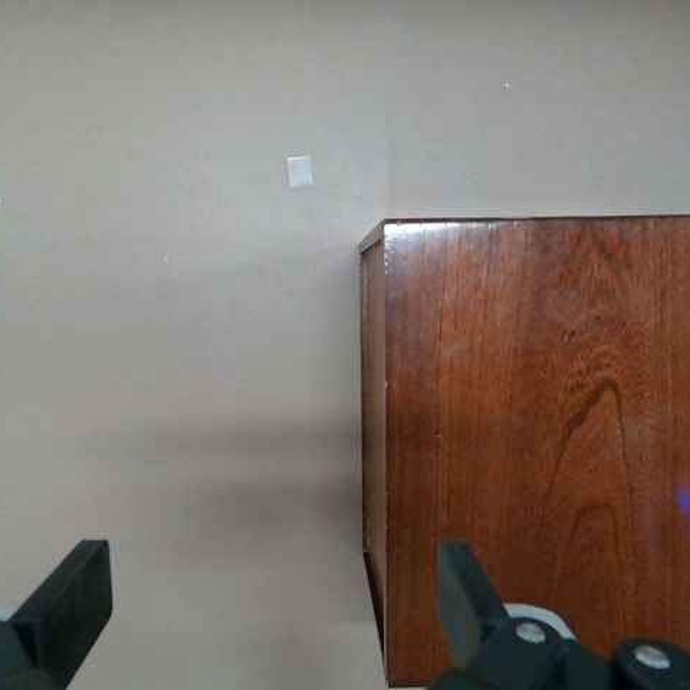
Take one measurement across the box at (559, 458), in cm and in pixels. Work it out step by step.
Physical size ≈ 28.5 cm
Edges: (556, 218), (562, 614)
Apparent size = sqrt((562 - 556)^2 + (614 - 218)^2) = 396 px
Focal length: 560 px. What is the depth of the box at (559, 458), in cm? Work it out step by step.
Distance from the camera = focal length * physical size / apparent size = 560 * 28.5 / 396 = 40.3 cm
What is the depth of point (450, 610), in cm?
13.6
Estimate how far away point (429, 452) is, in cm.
39.0
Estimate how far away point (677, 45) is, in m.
0.561
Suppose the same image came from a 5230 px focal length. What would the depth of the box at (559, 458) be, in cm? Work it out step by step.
Distance from the camera = focal length * physical size / apparent size = 5230 * 28.5 / 396 = 376.4 cm
